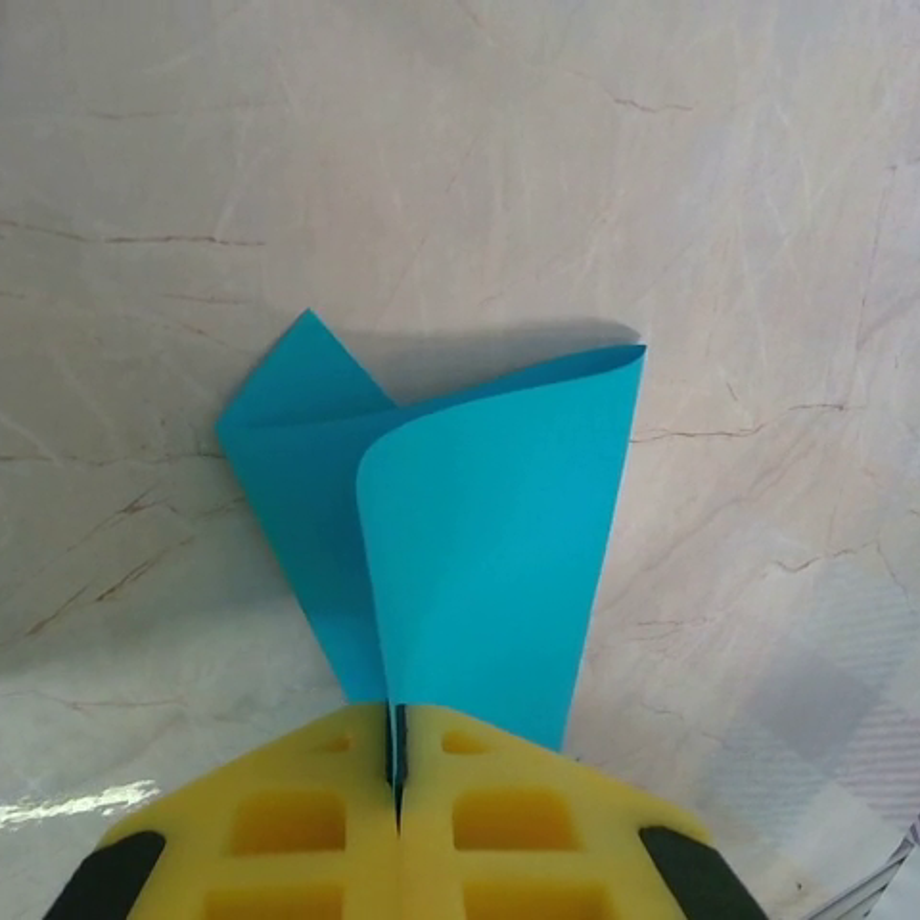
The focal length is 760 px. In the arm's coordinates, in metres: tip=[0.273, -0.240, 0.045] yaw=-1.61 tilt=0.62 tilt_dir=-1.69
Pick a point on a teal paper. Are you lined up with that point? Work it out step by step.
Teal paper: pixel (437, 528)
Where the gripper would land, going straight down: (289, 625)
Error right in the image ≈ 0.025 m
Error up in the image ≈ 0.010 m
Image right, in the arm's axes = (cos(yaw), sin(yaw)) = (cos(-1.61), sin(-1.61)) = (-0.039, -0.999)
Image up, in the arm's axes = (-sin(yaw), cos(yaw)) = (0.999, -0.039)
Move = error right × image right + error up × image up = 0.025 × (-0.039, -0.999) + 0.010 × (0.999, -0.039) = (0.009, -0.025) m
New position = tip + move = (0.273, -0.240) + (0.009, -0.025) = (0.282, -0.265) m
Length of the move = √(0.009² + (-0.025)²) = 0.027 m
Lined up (within 0.02 m)? 0.027 ≥ 0.02, so no
